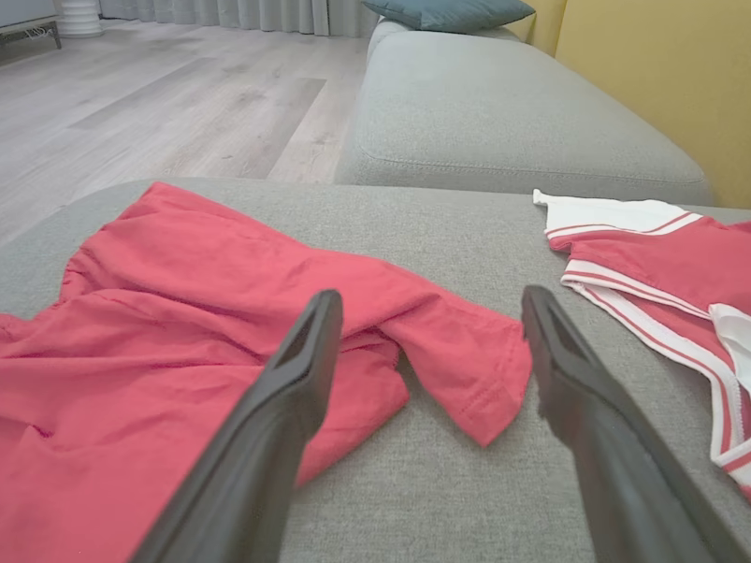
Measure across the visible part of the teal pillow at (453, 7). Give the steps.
Real size ~ 60.7 cm
Opposite edges: (367, 7), (530, 7)
Size in pixels = 530 - 367 = 163 px
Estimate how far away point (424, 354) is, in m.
0.219
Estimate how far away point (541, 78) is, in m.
1.008
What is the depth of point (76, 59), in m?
2.203
